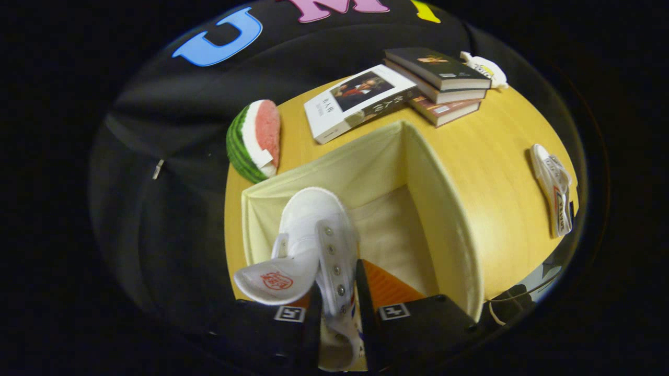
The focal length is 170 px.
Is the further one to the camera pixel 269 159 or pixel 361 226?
pixel 269 159

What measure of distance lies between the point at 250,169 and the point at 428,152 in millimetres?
358

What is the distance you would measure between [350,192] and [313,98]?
0.32 m

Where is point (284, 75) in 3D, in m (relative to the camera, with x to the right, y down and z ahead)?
(-0.204, -0.506, 0.462)

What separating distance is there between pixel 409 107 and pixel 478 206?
28.7 centimetres

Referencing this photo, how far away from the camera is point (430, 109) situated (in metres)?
0.27

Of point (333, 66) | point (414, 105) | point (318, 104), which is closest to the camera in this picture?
point (414, 105)

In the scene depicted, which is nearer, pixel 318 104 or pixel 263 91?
pixel 318 104

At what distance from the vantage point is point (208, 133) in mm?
549

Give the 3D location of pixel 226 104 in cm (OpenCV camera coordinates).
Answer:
(-44.7, -40.9, 47.4)

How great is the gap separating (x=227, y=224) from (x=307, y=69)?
696mm

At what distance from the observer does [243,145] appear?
32.0cm

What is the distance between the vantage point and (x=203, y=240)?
0.55m

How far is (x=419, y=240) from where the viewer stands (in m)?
0.25

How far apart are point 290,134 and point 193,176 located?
598 millimetres

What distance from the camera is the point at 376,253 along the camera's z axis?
0.27 metres

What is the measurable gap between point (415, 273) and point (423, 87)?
0.41m

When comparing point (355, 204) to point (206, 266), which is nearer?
point (355, 204)

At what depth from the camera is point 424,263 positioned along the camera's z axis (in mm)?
234

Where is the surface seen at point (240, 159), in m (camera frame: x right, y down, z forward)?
(-0.224, -0.093, 0.337)

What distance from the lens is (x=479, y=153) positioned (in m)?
0.25

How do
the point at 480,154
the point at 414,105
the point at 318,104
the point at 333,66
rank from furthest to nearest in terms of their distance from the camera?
the point at 333,66, the point at 318,104, the point at 414,105, the point at 480,154

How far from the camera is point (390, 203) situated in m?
0.28
